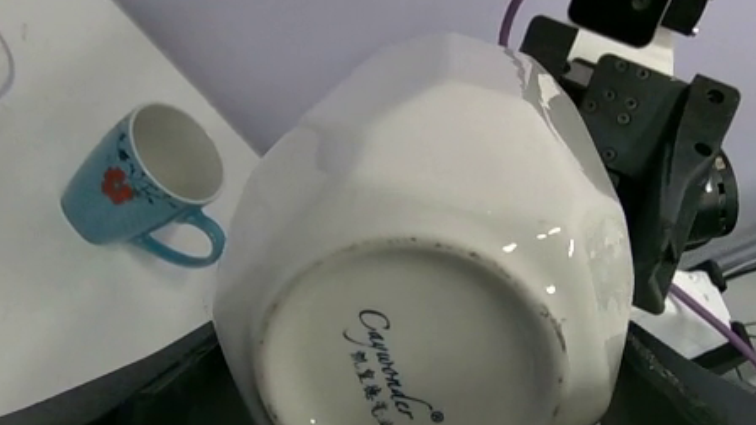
Give me the depth of the blue mug @ 149,177. Use inches.
=> Somewhere near 17.4 inches.
the blue mug @ 149,177 how wide
Use inches.
=> I'd estimate 3.7 inches.
